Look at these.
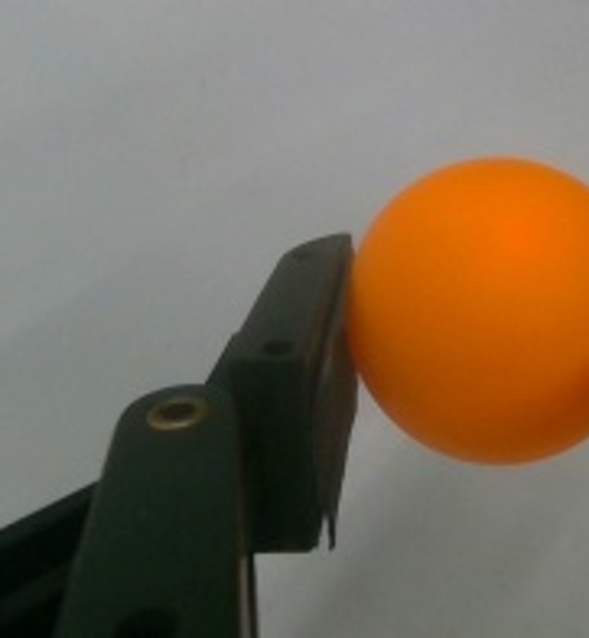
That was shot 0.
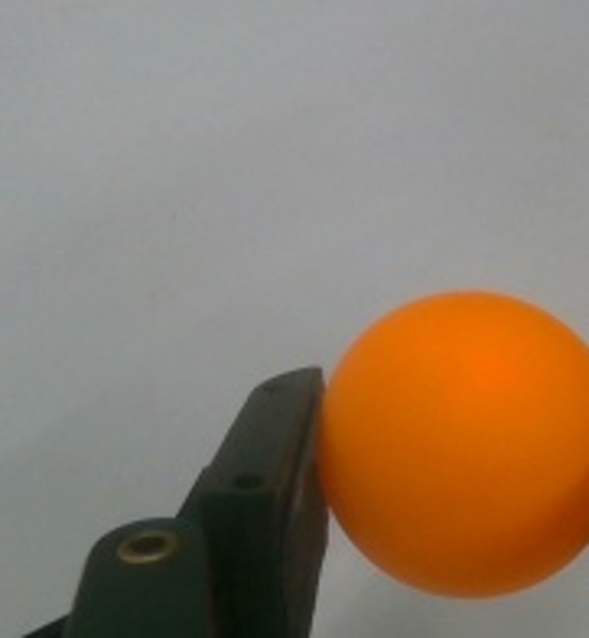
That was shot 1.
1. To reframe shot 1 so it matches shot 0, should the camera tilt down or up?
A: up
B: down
B: down
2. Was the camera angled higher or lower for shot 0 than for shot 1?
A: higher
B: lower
B: lower
